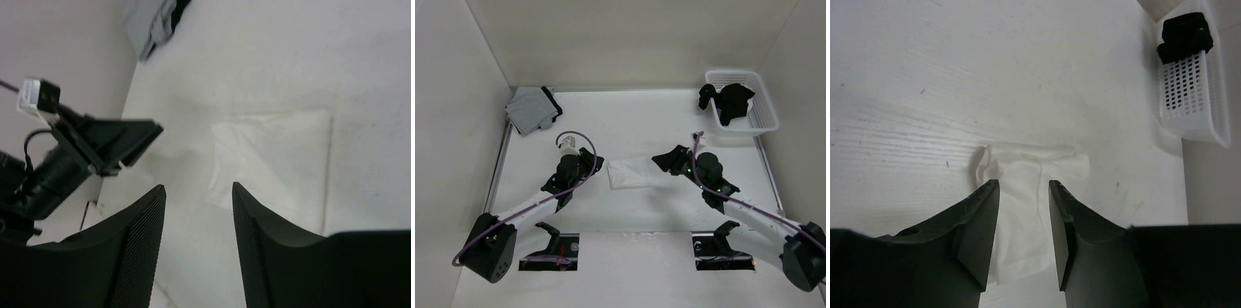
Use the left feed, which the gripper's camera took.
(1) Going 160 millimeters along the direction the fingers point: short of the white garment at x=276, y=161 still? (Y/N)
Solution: N
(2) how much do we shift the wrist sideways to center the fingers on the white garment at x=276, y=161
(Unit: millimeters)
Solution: right by 88 millimeters
